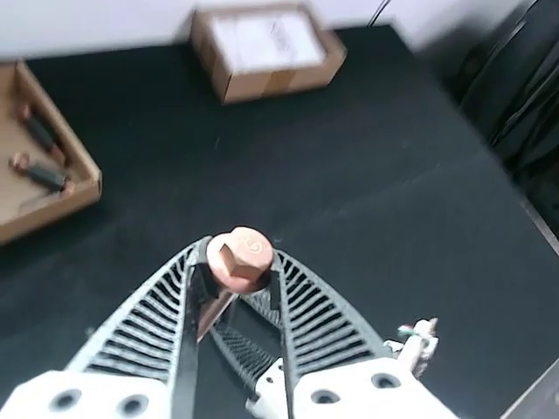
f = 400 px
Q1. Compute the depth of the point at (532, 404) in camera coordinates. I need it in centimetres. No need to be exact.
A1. approx. 48 centimetres

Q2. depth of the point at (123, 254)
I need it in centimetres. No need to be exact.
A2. approx. 39 centimetres

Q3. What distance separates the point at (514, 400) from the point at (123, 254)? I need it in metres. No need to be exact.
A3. approx. 0.48 metres

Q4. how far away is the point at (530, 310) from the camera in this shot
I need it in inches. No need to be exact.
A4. approx. 22 inches

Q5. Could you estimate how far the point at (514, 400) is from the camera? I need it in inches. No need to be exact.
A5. approx. 19 inches

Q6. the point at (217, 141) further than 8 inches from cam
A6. yep

